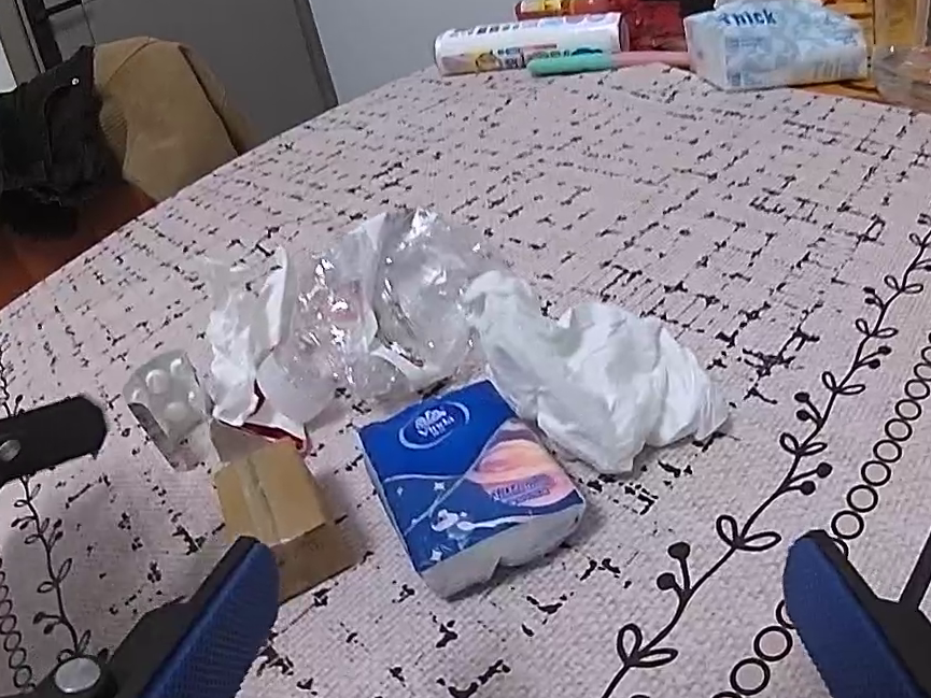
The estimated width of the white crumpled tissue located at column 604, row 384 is 5.1 centimetres.
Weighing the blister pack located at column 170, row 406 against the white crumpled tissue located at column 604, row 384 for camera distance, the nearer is the white crumpled tissue.
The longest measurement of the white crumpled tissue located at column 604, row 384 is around 8.2 centimetres.
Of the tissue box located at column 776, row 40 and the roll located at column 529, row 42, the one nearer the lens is the tissue box.
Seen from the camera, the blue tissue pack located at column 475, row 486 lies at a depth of 19.3 centimetres.
